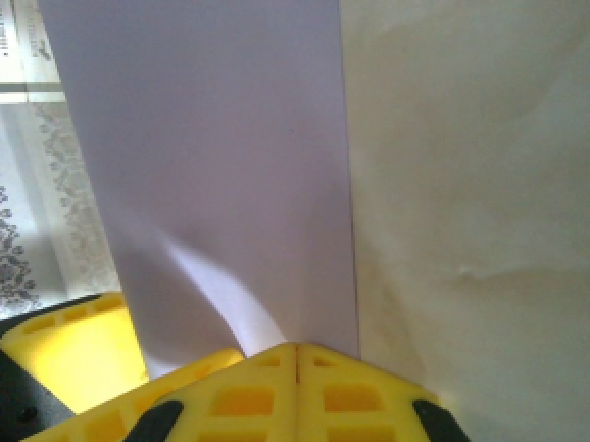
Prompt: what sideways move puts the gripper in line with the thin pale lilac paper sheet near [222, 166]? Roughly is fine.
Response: 2 centimeters to the left

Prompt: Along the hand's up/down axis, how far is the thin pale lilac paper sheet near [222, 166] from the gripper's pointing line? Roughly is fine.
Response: 5 centimeters up

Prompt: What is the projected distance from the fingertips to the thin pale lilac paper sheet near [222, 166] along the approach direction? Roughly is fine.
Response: approx. 2 centimeters

